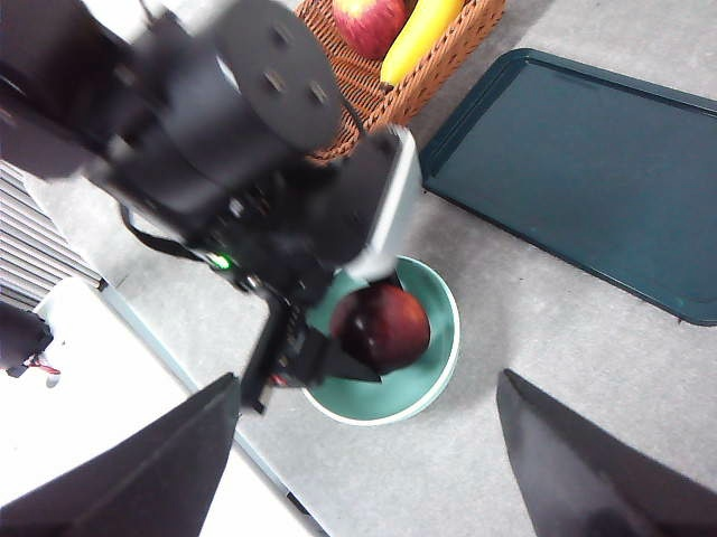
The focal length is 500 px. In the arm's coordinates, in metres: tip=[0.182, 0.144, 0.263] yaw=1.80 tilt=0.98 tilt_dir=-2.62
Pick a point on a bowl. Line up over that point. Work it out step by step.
Bowl: pixel (443, 341)
Where the gripper would land: (516, 504)
Error right in the picture ~ -0.028 m
Error up in the picture ~ 0.095 m
Picture right, in the arm's axes = (cos(yaw), sin(yaw)) = (cos(1.80), sin(1.80)) = (-0.227, 0.974)
Picture up, in the arm's axes = (-sin(yaw), cos(yaw)) = (-0.974, -0.227)
Move = error right * picture right + error up * picture up = -0.028 * (-0.227, 0.974) + 0.095 * (-0.974, -0.227) = (-0.086, -0.049) m
New position = tip + move = (0.182, 0.144) + (-0.086, -0.049) = (0.096, 0.095) m
Distance to move = sqrt((-0.086)**2 + (-0.049)**2) = 0.099 m
Already lined up (within 0.02 m)? 0.099 >= 0.02, so no
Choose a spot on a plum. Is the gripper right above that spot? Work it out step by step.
Plum: pixel (383, 324)
Where the gripper would land: (516, 504)
Error right in the picture ~ -0.053 m
Error up in the picture ~ 0.091 m
Picture right, in the arm's axes = (cos(yaw), sin(yaw)) = (cos(1.80), sin(1.80)) = (-0.227, 0.974)
Picture up, in the arm's axes = (-sin(yaw), cos(yaw)) = (-0.974, -0.227)
Move = error right * picture right + error up * picture up = -0.053 * (-0.227, 0.974) + 0.091 * (-0.974, -0.227) = (-0.077, -0.072) m
New position = tip + move = (0.182, 0.144) + (-0.077, -0.072) = (0.105, 0.072) m
Distance to move = sqrt((-0.077)**2 + (-0.072)**2) = 0.105 m
Lined up (within 0.02 m)? 0.105 >= 0.02, so no
